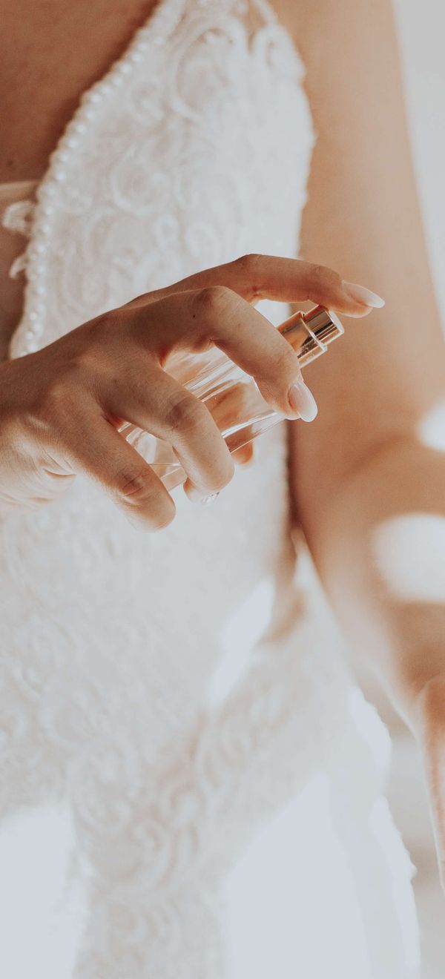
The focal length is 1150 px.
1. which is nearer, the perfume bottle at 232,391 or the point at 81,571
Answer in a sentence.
That's the perfume bottle at 232,391.
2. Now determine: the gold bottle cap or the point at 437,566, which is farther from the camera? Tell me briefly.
The point at 437,566, by depth.
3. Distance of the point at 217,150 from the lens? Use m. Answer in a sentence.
The camera is 0.543 m from the point at 217,150.
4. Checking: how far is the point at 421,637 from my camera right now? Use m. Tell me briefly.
About 0.496 m.
